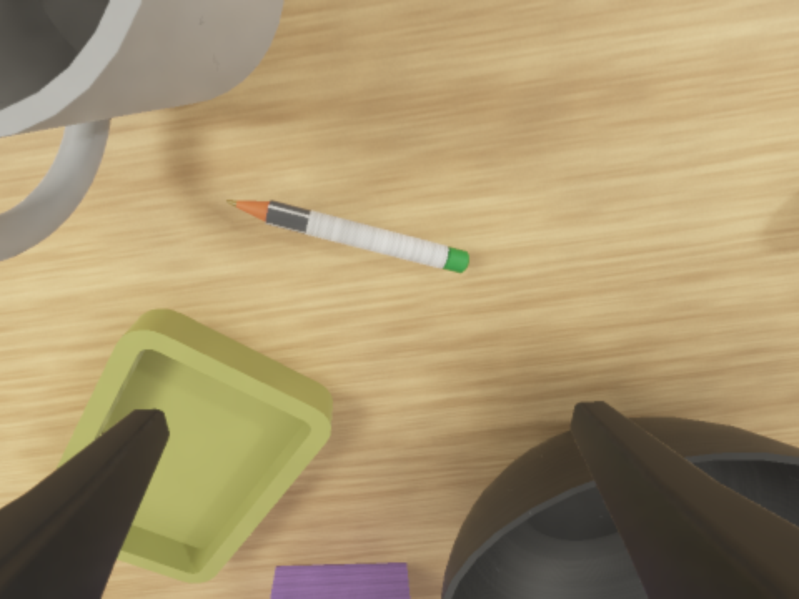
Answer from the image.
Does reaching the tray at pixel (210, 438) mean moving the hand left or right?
left
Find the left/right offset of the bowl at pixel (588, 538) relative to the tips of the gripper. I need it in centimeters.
11.7 centimeters right
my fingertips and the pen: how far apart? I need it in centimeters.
about 7.4 centimeters
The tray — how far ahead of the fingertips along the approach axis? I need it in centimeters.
about 7.8 centimeters
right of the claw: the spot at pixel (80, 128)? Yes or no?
no
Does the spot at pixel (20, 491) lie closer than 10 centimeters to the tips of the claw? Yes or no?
no
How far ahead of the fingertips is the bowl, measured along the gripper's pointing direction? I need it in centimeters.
about 8.1 centimeters
